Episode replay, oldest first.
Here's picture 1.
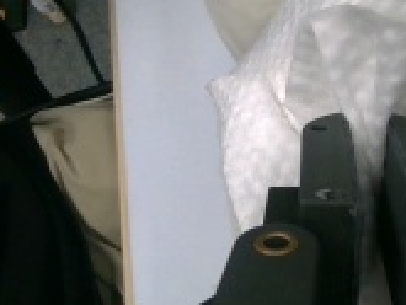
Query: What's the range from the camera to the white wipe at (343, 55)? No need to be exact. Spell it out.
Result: ninety-six millimetres
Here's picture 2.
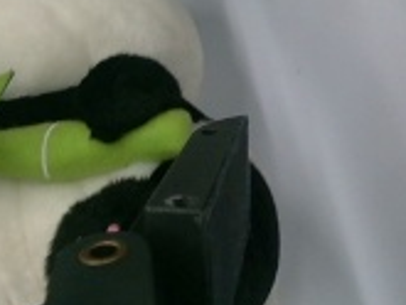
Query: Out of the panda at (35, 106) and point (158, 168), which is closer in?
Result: point (158, 168)
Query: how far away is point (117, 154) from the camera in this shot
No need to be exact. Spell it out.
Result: one hundred eighty millimetres
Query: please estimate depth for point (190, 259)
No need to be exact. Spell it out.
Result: seventy-five millimetres
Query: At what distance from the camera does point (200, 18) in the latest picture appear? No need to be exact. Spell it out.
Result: three hundred thirty-three millimetres
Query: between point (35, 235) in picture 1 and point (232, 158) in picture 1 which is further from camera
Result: point (35, 235) in picture 1
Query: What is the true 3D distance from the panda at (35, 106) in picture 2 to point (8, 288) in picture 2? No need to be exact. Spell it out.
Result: sixty-six millimetres
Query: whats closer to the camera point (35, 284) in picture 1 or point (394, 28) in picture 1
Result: point (394, 28) in picture 1
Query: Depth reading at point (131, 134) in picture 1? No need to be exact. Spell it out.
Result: three hundred millimetres
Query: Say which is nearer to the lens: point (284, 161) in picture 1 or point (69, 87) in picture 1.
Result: point (284, 161) in picture 1
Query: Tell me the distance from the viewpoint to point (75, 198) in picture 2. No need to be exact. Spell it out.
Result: one hundred eighty-four millimetres
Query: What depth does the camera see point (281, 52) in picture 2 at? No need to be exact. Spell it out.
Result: three hundred six millimetres
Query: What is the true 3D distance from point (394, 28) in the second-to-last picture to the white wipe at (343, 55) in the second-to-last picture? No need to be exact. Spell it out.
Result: eleven millimetres
